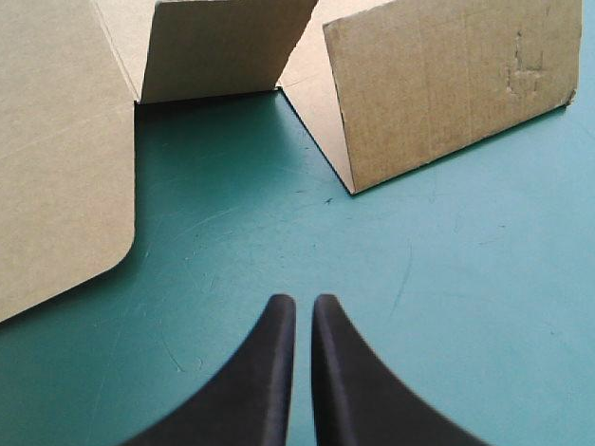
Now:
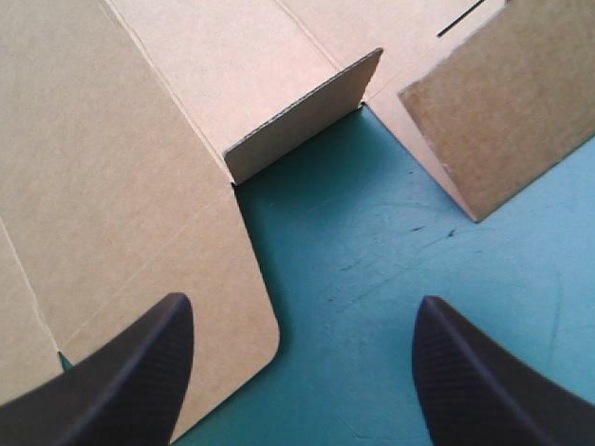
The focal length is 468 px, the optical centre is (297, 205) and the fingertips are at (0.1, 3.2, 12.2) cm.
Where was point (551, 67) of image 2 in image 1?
[438, 65]
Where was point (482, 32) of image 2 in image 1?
[397, 4]
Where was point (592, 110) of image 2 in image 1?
[460, 124]
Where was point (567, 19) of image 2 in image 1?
[457, 29]
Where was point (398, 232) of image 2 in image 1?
[281, 191]
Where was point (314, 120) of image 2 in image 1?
[239, 58]
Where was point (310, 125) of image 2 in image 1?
[233, 64]
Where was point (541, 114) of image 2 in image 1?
[423, 105]
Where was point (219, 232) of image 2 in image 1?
[103, 140]
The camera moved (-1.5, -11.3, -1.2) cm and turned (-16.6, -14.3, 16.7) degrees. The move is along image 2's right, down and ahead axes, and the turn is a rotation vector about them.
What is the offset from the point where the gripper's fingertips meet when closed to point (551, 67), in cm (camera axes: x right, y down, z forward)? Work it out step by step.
Same point in image 1: (438, 65)
Lens distortion: small
Corrected for the turn = (438, 65) rotated by (16.6, 14.3, -16.7) degrees = (530, -197)
Parallax in y = -197 - 67 = -264 px
Pixels from centre = -197 - 205 = -402 px
Depth = (focal length × move down - pixels from centre × move ahead) / parallax = (468 × (-11.3) - (-402) × (-1.2)) / (-264) = (-5288.4 - 482.4) / (-264) = -5770.8 / (-264) = 21.9 cm
Right of the camera ≈ 11.7 cm
Down from the camera ≈ -6.4 cm
Offset = (right, down, depth) - fingertips = (11.7, -6.4, 21.9) - (0.1, 3.2, 12.2) = (11.6, -9.6, 9.7) cm
Is that point where the fingertips would close? no
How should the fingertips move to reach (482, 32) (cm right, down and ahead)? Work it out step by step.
Same point in image 1: (397, 4)
Lens distortion: small
Corrected for the turn = (397, 4) rotated by (16.6, 14.3, -16.7) degrees = (457, -261)
Parallax in y = -261 - 32 = -293 px
Pixels from centre = -261 - 205 = -466 px
Depth = (focal length × move down - pixels from centre × move ahead) / parallax = (468 × (-11.3) - (-466) × (-1.2)) / (-293) = (-5288.4 - 559.2) / (-293) = -5847.6 / (-293) = 20.0 cm
Right of the camera = (x - centre x) × depth / focal length = (482 - 297) × 20.0 / 468 = 7.9 cm
Down from the camera = (y - centre y) × depth / focal length = (32 - 205) × 20.0 / 468 = -7.4 cm
Offset = (right, down, depth) - fingertips = (7.9, -7.4, 20.0) - (0.1, 3.2, 12.2) = (7.8, -10.6, 7.8) cm
Is that point where the fingertips would close? no
